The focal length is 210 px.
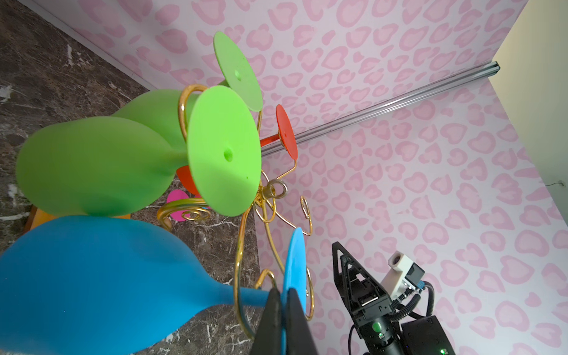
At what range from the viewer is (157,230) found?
145 millimetres

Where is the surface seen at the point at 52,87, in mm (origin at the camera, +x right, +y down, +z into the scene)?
(-380, -137, 338)

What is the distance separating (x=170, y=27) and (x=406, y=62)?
662 millimetres

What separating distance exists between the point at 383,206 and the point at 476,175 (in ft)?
0.979

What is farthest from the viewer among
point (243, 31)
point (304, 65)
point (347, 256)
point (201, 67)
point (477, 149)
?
point (477, 149)

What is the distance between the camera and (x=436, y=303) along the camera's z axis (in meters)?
0.660

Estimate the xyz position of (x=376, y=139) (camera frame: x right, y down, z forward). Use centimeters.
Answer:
(36.5, -13.9, 83.3)

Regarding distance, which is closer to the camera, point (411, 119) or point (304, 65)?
point (304, 65)

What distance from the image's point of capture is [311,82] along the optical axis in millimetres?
667

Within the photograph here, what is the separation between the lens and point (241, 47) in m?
0.518

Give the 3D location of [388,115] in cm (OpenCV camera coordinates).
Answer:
(41.0, -22.9, 83.6)

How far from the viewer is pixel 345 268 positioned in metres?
0.347

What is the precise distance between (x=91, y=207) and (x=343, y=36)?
61.4 centimetres

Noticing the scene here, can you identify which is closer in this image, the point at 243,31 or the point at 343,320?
the point at 243,31

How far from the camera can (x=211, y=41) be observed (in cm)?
48.9

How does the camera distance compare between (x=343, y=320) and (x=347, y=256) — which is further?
(x=343, y=320)

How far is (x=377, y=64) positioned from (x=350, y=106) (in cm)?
18.2

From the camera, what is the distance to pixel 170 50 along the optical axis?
48.5 cm

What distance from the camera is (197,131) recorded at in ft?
0.340

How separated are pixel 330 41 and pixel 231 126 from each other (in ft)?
1.773

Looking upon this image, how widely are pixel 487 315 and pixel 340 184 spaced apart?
0.556 meters

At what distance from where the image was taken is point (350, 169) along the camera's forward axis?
84.6cm

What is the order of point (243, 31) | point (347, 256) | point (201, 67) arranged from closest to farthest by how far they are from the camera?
1. point (347, 256)
2. point (243, 31)
3. point (201, 67)
